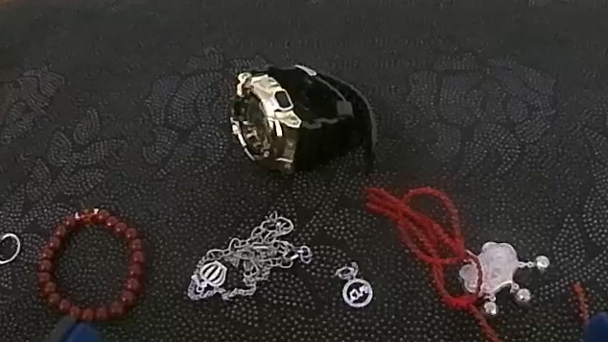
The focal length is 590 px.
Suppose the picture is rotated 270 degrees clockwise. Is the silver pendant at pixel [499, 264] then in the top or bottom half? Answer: top
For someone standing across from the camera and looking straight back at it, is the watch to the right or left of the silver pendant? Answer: right
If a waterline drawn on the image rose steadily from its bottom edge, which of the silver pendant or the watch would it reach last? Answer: the watch
